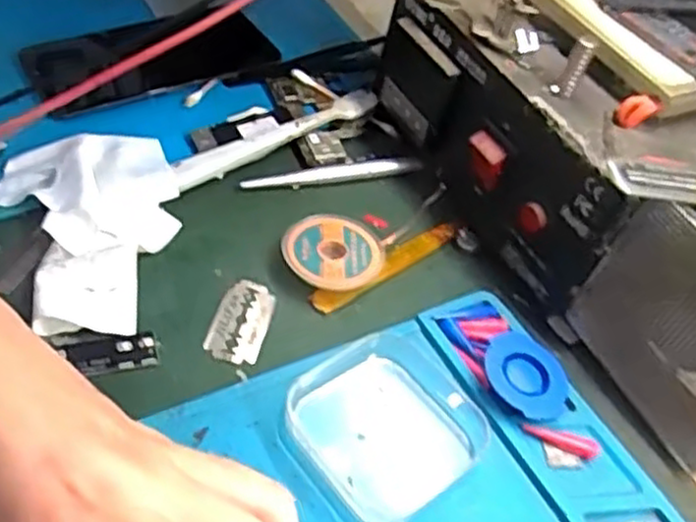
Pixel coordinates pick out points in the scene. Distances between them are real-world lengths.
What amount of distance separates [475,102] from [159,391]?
0.186m

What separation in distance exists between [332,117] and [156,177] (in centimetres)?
10.2

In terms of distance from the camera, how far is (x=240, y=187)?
36.6 centimetres

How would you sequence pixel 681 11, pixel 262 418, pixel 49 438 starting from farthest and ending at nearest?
pixel 681 11, pixel 262 418, pixel 49 438

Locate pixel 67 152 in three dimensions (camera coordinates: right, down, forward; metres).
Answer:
(-0.134, -0.052, 0.343)

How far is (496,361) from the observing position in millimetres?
307

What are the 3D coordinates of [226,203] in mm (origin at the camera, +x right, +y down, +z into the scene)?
(-59, -28, 359)

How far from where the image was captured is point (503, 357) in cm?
31.0

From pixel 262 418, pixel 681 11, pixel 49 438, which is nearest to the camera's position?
pixel 49 438

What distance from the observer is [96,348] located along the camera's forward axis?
0.964 feet

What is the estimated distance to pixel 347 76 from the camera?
1.456ft

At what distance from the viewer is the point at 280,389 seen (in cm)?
29.5

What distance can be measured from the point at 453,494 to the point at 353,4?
31.1cm

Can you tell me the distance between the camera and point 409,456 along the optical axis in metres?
0.288

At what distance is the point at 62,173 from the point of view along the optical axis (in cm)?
33.8

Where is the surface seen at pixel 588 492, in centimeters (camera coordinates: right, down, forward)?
(8.8, 8.5, 28.9)

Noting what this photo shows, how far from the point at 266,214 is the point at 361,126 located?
0.278 ft

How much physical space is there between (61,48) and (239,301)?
19.4 cm

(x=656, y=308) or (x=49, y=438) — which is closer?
(x=49, y=438)

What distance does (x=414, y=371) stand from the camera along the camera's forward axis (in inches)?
12.30

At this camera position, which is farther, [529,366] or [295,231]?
[295,231]

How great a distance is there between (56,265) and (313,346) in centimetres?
11.5

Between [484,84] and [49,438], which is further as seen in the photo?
[484,84]
